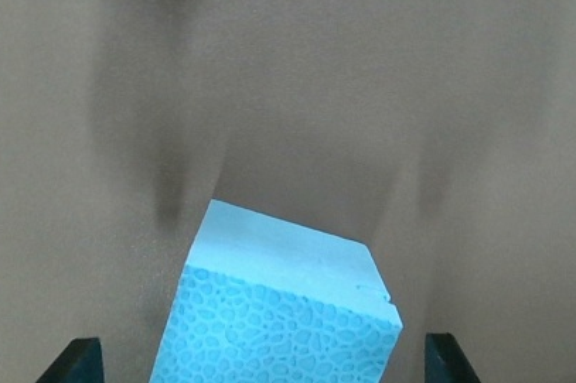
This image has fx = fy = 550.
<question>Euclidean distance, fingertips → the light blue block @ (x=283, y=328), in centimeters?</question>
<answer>2.8 centimeters</answer>
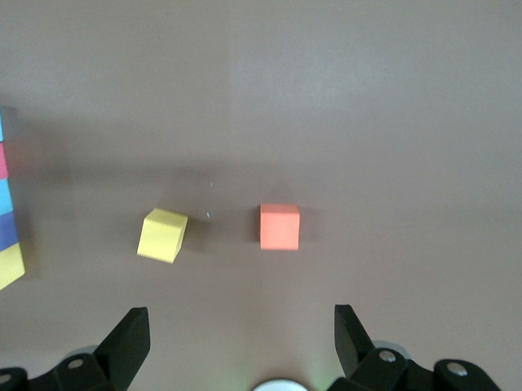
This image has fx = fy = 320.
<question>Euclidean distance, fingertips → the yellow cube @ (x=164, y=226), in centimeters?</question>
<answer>36.8 centimeters</answer>
